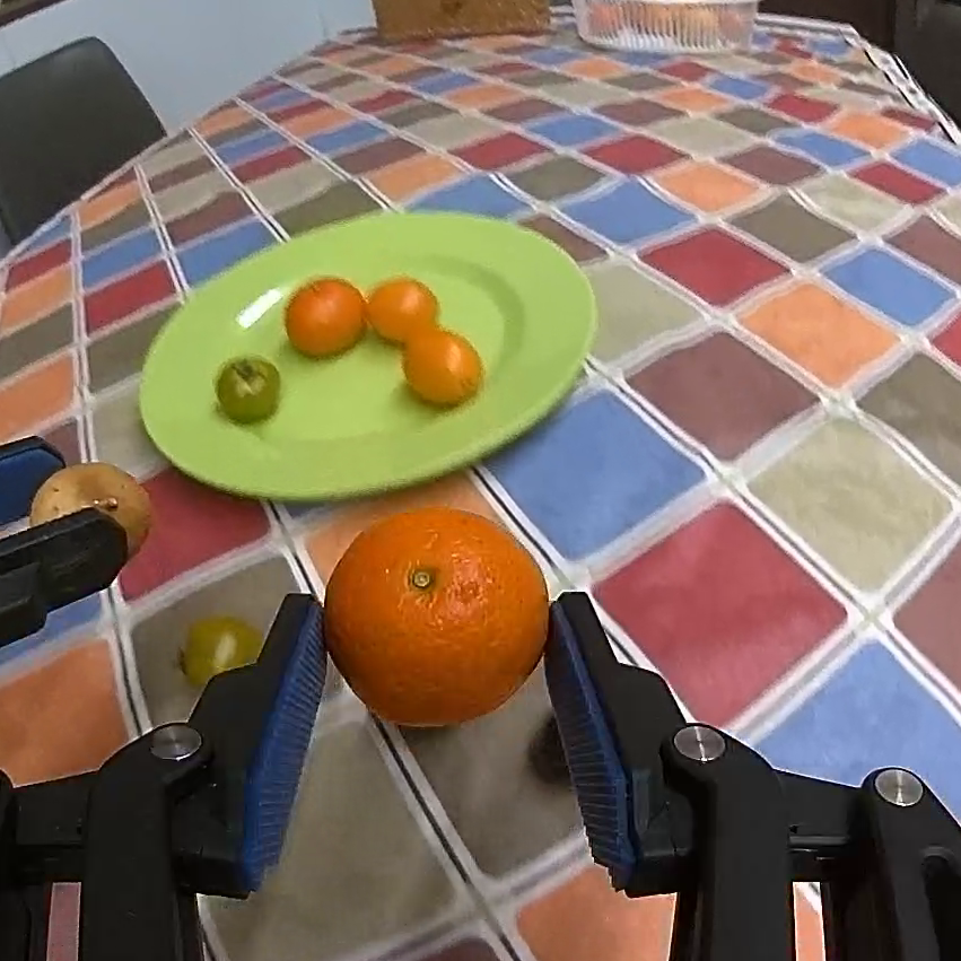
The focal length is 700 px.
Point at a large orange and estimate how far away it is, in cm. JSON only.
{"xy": [434, 601], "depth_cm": 10.5}
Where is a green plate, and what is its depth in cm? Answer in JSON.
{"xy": [346, 433], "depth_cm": 28.9}
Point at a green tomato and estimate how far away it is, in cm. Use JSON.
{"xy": [220, 641], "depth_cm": 20.1}
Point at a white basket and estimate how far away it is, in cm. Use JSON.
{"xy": [622, 9], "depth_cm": 68.9}
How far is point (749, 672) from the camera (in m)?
0.188
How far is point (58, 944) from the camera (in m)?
0.143
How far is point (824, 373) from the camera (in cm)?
27.9
